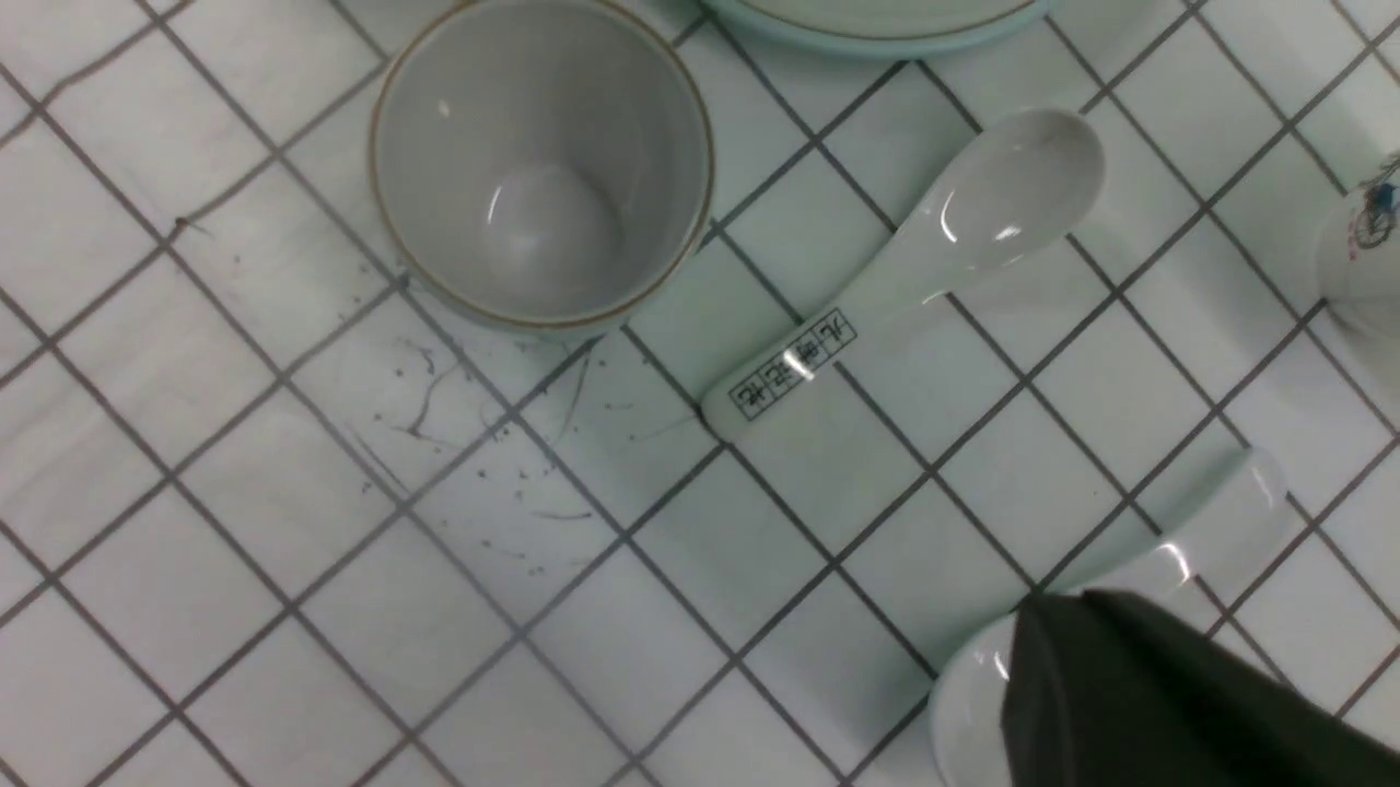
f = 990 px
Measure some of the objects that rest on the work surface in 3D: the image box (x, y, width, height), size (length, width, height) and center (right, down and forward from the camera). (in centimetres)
white ceramic spoon: [701, 109, 405, 333]; [13.4, 3.6, 2.8]; [5.7, -3.4, 29.0] cm

